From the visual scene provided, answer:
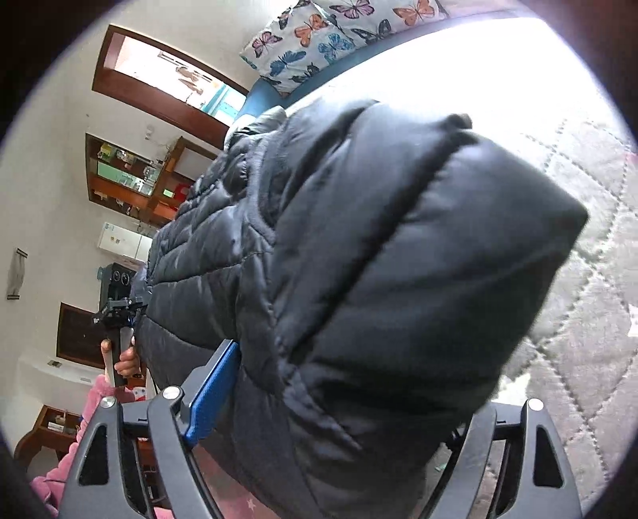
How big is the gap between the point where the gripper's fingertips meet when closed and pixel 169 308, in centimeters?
12.9

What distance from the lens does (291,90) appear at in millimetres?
1072

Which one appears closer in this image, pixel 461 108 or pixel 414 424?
pixel 414 424

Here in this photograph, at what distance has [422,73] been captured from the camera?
0.501ft

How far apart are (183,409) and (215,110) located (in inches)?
106.51

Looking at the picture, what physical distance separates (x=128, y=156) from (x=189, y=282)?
2.997m

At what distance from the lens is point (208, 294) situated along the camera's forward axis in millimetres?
125

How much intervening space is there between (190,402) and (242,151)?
15.2 cm

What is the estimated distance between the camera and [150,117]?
141.2cm

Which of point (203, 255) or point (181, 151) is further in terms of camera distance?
point (181, 151)

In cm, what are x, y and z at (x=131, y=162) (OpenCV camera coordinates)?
(-214.0, -126.2, 197.1)

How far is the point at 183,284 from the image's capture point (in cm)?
15.2

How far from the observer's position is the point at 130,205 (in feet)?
9.406

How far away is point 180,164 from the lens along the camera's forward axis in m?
2.028

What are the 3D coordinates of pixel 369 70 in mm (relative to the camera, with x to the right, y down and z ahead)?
(58, -234, 208)

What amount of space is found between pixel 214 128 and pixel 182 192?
0.868 meters

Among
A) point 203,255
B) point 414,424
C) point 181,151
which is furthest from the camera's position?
point 181,151

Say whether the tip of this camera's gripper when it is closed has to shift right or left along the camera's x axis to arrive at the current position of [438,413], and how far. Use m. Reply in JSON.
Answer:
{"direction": "right", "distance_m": 0.028}

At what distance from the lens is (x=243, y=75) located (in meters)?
1.106

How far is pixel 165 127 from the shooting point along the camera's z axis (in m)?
1.547

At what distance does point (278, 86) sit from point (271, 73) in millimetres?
92

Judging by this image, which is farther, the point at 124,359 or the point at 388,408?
the point at 124,359

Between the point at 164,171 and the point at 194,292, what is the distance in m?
2.158

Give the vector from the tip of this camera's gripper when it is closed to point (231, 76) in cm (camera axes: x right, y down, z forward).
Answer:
(-56.5, -129.7, 98.9)

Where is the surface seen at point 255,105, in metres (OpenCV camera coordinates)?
(-0.322, -0.840, 0.995)

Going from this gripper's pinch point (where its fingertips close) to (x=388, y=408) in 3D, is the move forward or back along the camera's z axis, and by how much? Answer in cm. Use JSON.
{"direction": "back", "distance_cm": 7.7}

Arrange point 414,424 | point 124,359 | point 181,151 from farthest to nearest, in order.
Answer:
1. point 181,151
2. point 124,359
3. point 414,424
